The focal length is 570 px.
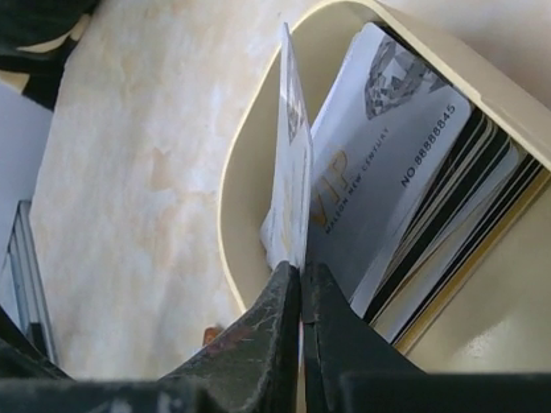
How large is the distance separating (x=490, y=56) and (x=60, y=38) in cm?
50.2

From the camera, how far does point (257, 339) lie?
3.70 inches

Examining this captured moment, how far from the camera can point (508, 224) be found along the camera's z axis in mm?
150

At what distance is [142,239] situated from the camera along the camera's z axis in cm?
38.8

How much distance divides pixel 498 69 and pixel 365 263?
0.228 feet

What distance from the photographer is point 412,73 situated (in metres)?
0.148

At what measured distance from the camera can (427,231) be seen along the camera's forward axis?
150mm

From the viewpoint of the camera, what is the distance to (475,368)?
15.9 cm

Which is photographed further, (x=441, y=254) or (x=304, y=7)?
(x=304, y=7)

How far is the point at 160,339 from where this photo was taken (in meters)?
0.346

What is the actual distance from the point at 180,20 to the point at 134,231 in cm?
14.5

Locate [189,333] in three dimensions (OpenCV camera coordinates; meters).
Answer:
(-0.046, 0.069, 0.316)

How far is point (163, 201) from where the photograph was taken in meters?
0.366

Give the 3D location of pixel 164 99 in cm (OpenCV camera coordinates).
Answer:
(-7.2, -7.1, 38.2)

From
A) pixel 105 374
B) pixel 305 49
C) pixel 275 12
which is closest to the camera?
pixel 305 49

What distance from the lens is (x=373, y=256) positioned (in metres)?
0.157

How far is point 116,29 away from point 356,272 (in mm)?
402

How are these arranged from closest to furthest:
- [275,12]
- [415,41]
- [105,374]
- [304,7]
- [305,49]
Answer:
[415,41]
[305,49]
[304,7]
[275,12]
[105,374]

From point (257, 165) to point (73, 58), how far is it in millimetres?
483

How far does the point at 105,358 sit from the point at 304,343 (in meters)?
0.358

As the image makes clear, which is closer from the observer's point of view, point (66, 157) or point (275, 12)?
point (275, 12)

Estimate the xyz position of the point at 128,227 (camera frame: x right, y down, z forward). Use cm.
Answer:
(-10.3, 1.5, 41.3)

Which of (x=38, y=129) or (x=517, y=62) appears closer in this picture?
(x=517, y=62)
